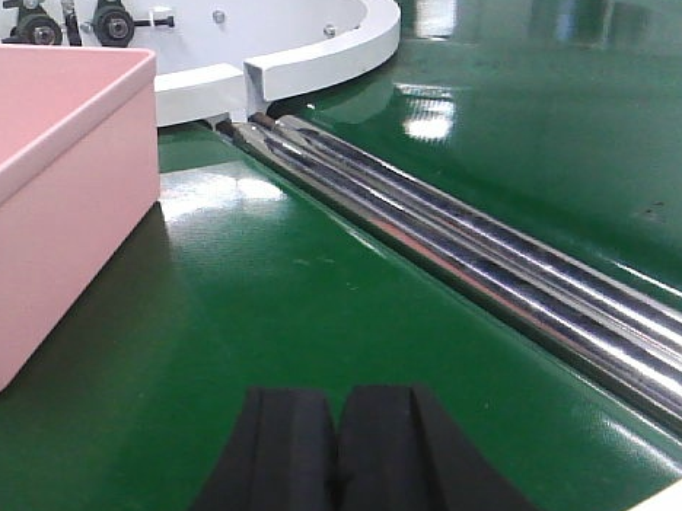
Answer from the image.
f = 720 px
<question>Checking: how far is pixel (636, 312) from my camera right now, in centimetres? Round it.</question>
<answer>That's 39 centimetres.</answer>
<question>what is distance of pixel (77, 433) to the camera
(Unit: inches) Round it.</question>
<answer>I'd estimate 12 inches.</answer>
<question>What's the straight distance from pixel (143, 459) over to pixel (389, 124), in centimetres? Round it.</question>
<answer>Close to 40 centimetres.</answer>
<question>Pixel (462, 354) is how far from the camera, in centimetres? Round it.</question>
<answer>Roughly 35 centimetres.</answer>
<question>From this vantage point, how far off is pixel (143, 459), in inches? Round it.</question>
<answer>I'd estimate 12 inches.</answer>
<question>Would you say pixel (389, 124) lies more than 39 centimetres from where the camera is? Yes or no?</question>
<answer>Yes</answer>
